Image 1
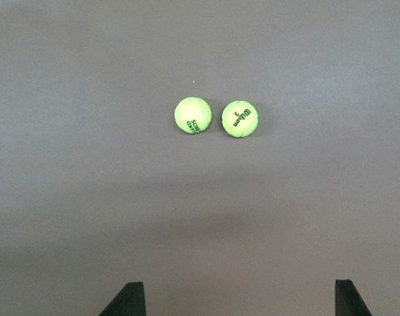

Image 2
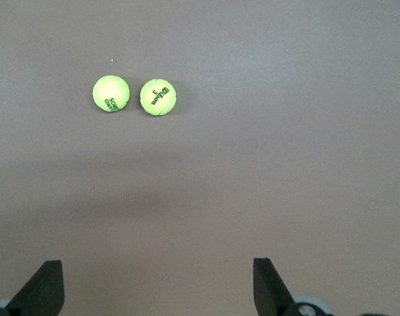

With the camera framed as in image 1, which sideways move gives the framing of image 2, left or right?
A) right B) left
A

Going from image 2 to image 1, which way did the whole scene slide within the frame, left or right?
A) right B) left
A

